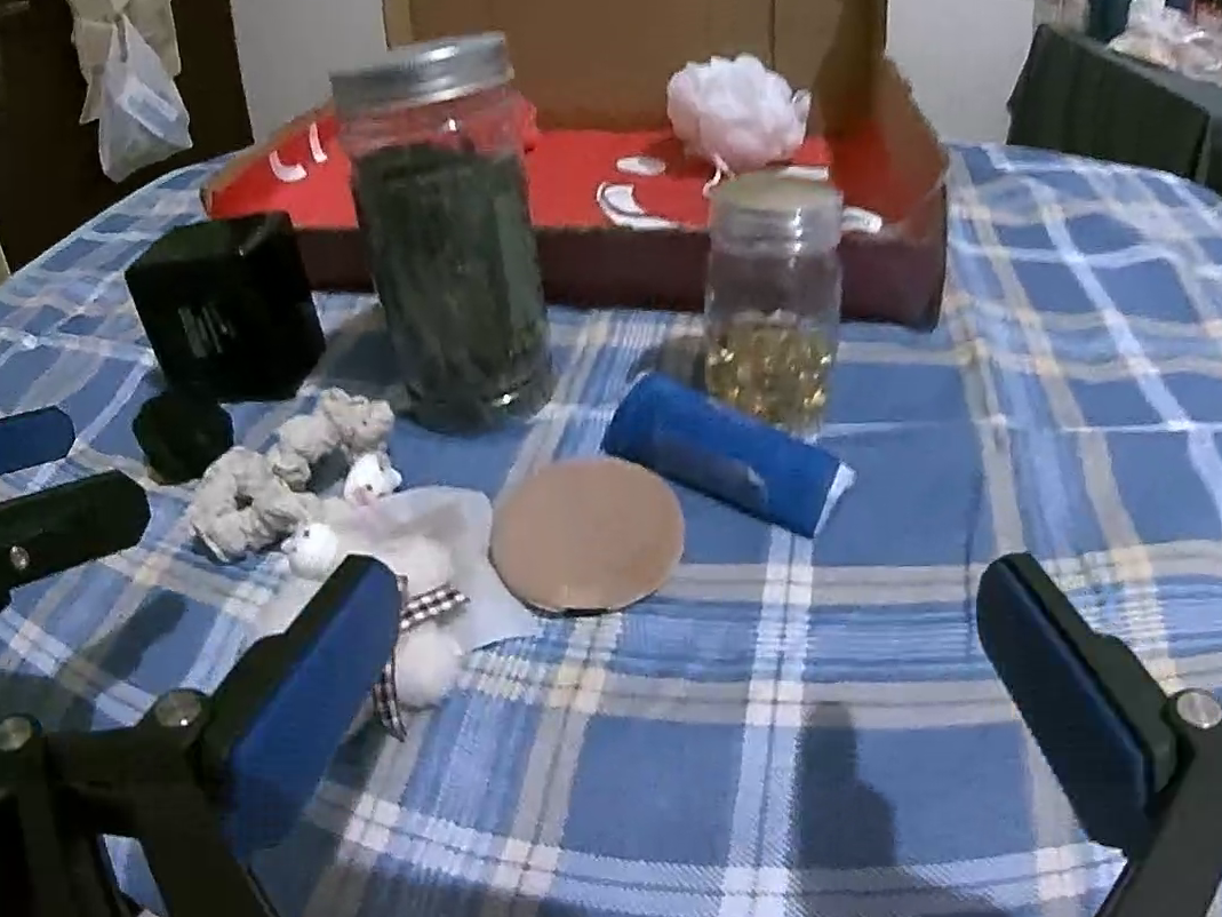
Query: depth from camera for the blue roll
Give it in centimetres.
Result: 21.4 centimetres
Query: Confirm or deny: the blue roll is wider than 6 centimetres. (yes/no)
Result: No
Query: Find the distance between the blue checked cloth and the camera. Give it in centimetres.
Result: 12.8 centimetres
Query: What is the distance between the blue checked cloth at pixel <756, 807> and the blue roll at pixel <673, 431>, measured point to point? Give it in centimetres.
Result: 11.5 centimetres
